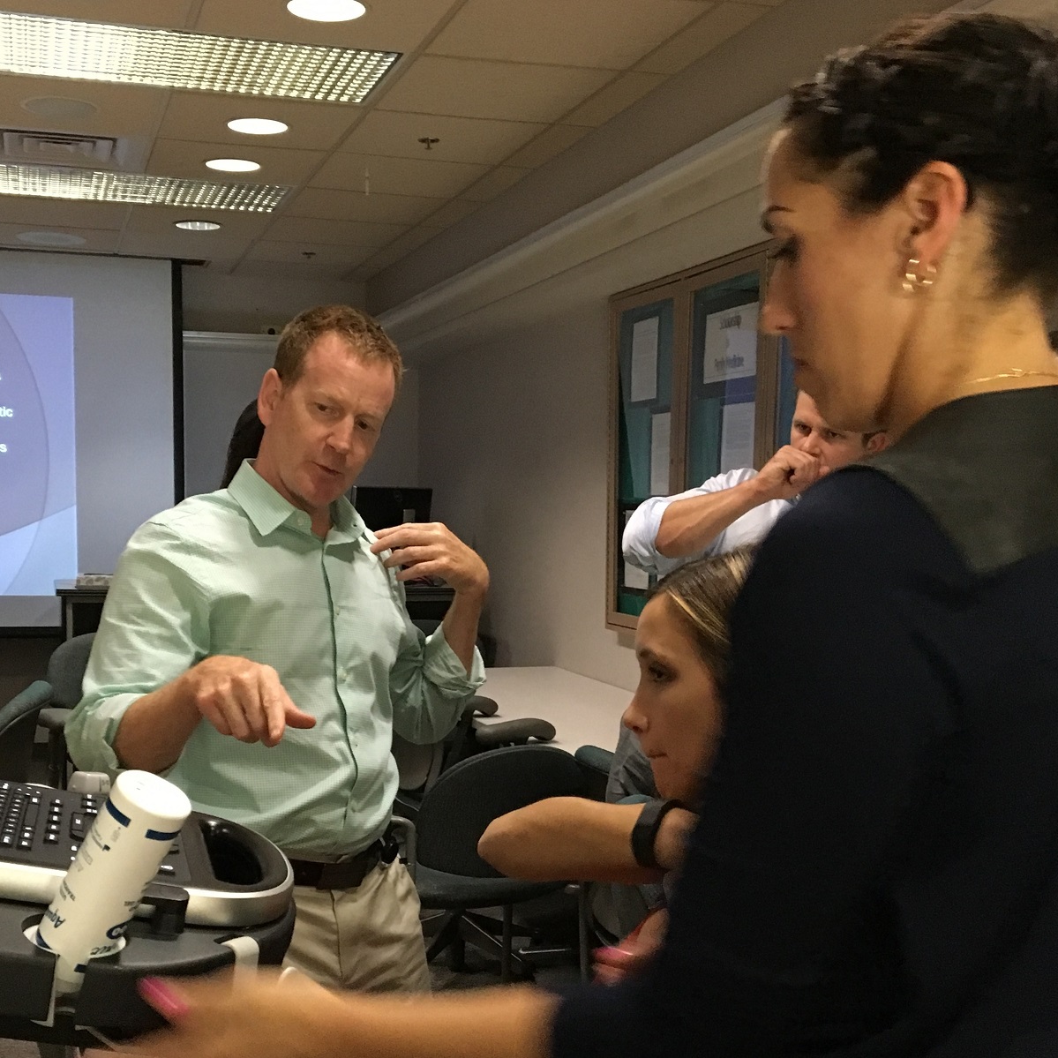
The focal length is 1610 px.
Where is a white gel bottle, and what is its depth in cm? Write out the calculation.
Location: (111, 874)
Opposite edges: (54, 985), (161, 777)
Apparent size = sqrt((161 - 54)**2 + (985 - 777)**2) = 234 px
Physical size ~ 15.5 cm
Distance from the camera = focal length * physical size / apparent size = 1610 * 15.5 / 234 = 106.6 cm
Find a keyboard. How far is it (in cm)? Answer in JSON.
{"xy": [10, 821], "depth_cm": 125.2}
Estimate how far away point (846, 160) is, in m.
0.91
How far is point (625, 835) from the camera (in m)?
1.45
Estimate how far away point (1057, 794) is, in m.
0.82
